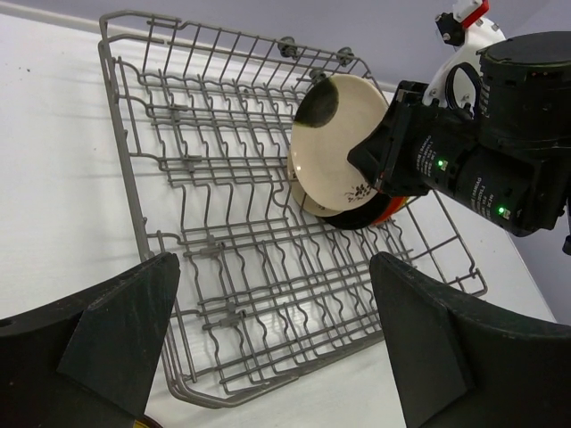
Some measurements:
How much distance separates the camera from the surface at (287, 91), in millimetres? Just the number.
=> 614
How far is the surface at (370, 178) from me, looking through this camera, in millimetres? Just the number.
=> 361
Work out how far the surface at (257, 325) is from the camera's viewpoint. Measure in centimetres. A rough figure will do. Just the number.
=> 39
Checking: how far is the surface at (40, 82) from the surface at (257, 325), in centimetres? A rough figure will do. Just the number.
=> 39
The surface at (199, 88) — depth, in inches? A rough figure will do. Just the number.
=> 20
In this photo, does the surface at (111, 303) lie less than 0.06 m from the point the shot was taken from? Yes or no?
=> No
